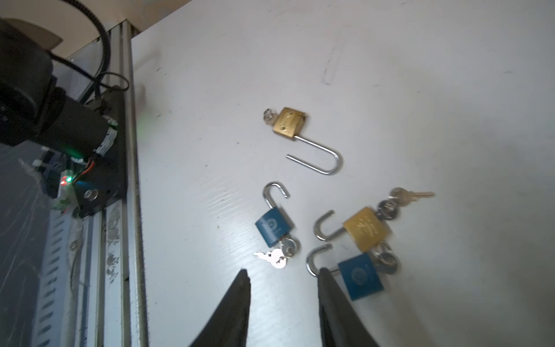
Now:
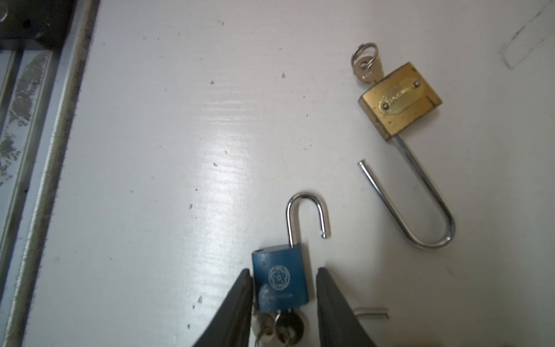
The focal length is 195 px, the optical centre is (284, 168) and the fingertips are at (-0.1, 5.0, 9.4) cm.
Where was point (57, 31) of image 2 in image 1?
[123, 187]
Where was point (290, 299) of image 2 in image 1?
[280, 230]
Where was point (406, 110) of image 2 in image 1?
[291, 124]
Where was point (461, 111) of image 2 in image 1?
[318, 111]
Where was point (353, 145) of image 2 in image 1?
[281, 151]
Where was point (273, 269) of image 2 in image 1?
[266, 222]
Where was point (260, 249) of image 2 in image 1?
[258, 220]
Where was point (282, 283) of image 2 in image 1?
[273, 226]
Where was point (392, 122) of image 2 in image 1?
[289, 132]
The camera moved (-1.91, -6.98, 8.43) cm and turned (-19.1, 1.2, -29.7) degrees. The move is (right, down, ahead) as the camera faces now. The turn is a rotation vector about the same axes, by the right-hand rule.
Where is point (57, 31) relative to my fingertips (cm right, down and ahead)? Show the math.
In image 1: (123, 187)
Lens distortion: small
Without the rotation = (123, 187) rotated by (19.1, -1.2, 29.7) degrees = (130, 29)
Parallax in x = 130 − 57 = 73 px
Pixels from centre = 130 − 284 = -154 px
Depth = (focal length × move right − pixels from centre × move ahead) / parallax = (195 × (-1.91) − (-154) × 8.43) / 73 = (-372.45 − (-1298.22)) / 73 = 925.77 / 73 = 12.7 cm
Right of the camera ≈ -14.9 cm
Down from the camera ≈ -8.3 cm
Offset = (right, down, depth) − fingertips = (-14.9, -8.3, 12.7) − (-0.1, 5.0, 9.4) = (-14.8, -13.3, 3.3) cm
Between the fingers? no
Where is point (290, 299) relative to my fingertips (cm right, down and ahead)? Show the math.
In image 1: (280, 230)
Lens distortion: small
Without the rotation = (280, 230) rotated by (19.1, -1.2, 29.7) degrees = (264, 155)
Parallax in y = 155 − 299 = -144 px
Pixels from centre = 155 − 168 = -13 px
Depth = (focal length × move down − pixels from centre × move ahead) / parallax = (195 × (-6.98) − (-13) × 8.43) / (-144) = (-1361.1 − (-109.59)) / (-144) = -1251.51 / (-144) = 8.7 cm
Right of the camera ≈ 0.3 cm
Down from the camera ≈ 5.5 cm
Offset = (right, down, depth) − fingertips = (0.3, 5.5, 8.7) − (-0.1, 5.0, 9.4) = (0.4, 0.5, -0.7) cm
Between the fingers? yes
